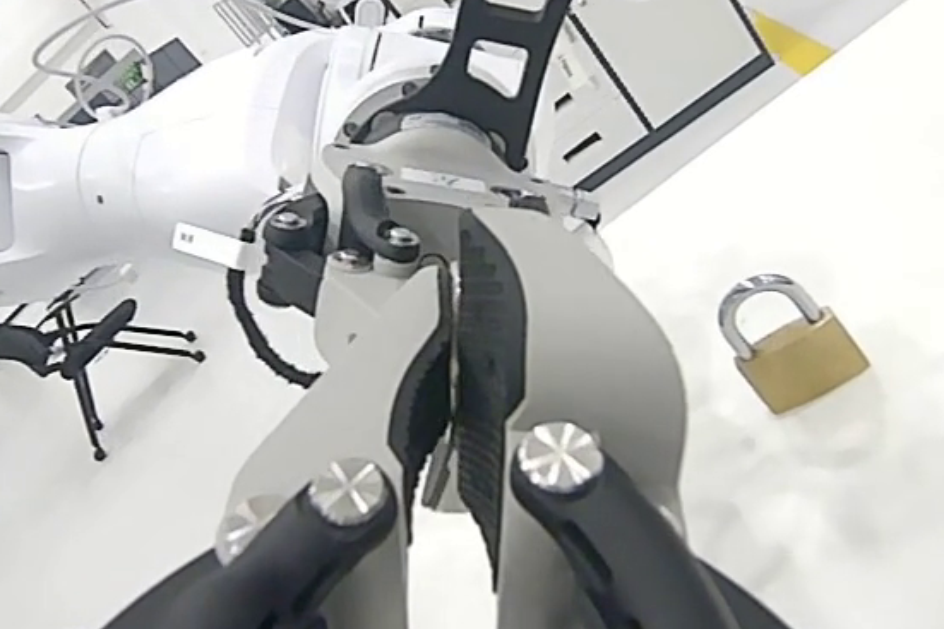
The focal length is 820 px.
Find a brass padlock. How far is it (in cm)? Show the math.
Pixel: (800, 360)
Edges: (742, 372), (825, 309)
Size in pixels = sqrt((825 - 742)**2 + (372 - 309)**2) = 104 px
True size ~ 4.1 cm
Distance = focal length * true size / size in pixels = 820 * 4.1 / 104 = 32.3 cm
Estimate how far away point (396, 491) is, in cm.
8.8
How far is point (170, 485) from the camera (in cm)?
276.7
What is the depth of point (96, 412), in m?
3.64
